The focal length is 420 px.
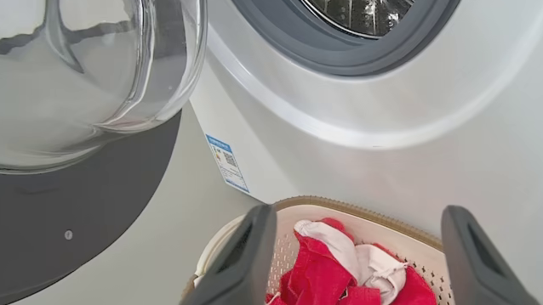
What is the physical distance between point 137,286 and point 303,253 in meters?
0.305

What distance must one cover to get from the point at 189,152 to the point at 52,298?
1.283ft

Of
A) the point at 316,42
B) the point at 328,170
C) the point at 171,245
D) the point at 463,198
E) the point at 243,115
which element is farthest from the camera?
the point at 171,245

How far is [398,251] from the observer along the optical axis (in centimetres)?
49.3

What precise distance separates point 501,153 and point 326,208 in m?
0.255

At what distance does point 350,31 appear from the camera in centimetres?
52.8

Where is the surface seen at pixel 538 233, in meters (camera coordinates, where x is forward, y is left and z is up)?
(0.350, -0.244, -0.075)

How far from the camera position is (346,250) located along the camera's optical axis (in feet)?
1.632

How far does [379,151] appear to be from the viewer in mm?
451

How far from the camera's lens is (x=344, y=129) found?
19.52 inches

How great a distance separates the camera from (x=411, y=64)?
1.244ft

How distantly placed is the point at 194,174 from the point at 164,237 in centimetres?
17.7

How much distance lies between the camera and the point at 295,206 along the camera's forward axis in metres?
0.556

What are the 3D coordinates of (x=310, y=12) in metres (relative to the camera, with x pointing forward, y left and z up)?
(0.534, -0.050, 0.181)

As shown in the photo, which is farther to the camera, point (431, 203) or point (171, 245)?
point (171, 245)

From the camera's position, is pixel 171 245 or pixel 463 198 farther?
pixel 171 245

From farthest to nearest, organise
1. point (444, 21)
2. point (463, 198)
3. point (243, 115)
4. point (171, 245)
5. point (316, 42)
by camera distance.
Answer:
point (171, 245)
point (243, 115)
point (316, 42)
point (463, 198)
point (444, 21)

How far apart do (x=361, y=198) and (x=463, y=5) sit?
0.929 ft

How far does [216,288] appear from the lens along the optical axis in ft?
0.260

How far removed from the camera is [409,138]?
41.1 cm

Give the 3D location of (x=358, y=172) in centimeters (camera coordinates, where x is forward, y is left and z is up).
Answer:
(49.9, -10.6, -2.3)

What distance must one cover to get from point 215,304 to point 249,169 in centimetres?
64.4

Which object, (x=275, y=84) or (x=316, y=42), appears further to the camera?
(x=275, y=84)
